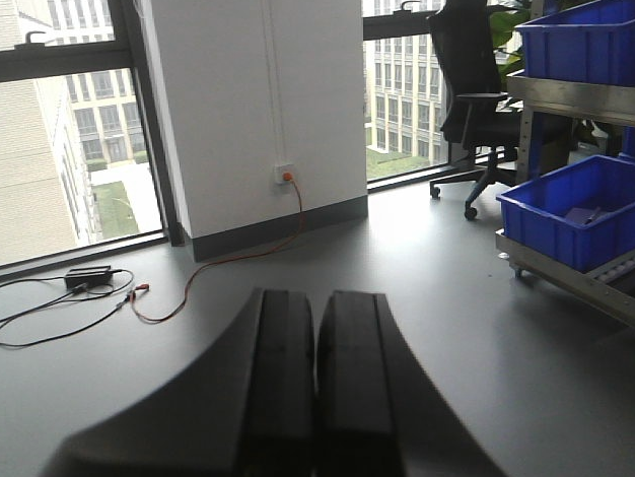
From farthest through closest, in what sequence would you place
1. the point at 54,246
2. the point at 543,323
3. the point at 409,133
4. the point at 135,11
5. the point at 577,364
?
1. the point at 409,133
2. the point at 54,246
3. the point at 135,11
4. the point at 543,323
5. the point at 577,364

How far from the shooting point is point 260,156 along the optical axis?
223.2 cm

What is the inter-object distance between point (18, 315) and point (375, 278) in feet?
4.54

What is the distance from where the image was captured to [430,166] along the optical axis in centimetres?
301.1

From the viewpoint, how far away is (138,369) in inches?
61.71

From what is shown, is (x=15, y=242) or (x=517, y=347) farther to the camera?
(x=15, y=242)

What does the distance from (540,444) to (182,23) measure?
183.2 centimetres

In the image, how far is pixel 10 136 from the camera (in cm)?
207.0

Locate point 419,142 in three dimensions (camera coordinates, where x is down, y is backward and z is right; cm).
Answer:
(-57.1, -295.8, 60.5)

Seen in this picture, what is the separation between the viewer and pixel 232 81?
207.7cm

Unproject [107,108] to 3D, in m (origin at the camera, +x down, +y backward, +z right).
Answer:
(-0.587, -2.205, -0.945)

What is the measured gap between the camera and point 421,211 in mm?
2565

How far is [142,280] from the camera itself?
6.891 ft

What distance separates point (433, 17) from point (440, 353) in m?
1.68

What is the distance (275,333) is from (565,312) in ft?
5.97

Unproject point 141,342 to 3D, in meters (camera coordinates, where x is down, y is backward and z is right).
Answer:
(0.351, -1.698, -0.595)

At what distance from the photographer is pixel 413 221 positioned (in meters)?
2.46

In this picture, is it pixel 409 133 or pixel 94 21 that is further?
pixel 409 133

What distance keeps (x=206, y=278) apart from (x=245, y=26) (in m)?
1.06

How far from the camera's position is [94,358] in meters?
1.64

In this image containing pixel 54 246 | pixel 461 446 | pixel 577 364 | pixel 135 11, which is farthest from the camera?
pixel 54 246

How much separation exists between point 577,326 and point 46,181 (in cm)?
216.1

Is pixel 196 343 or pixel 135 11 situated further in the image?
pixel 135 11
